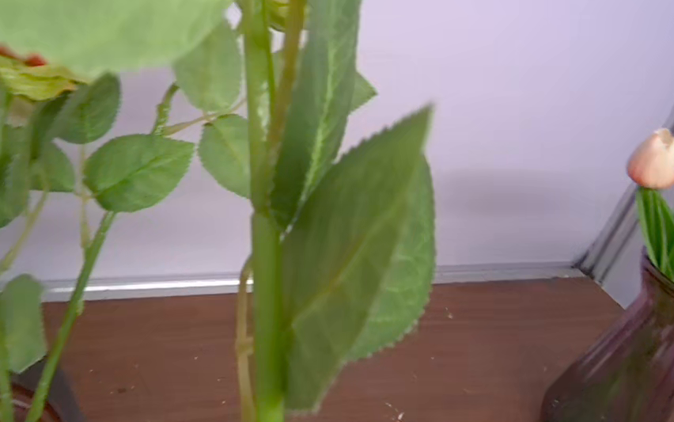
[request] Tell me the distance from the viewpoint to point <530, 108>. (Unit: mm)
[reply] 739 mm.
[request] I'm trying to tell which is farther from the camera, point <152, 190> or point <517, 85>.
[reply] Point <517, 85>.
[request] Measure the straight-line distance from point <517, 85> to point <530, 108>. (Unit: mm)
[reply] 44 mm.
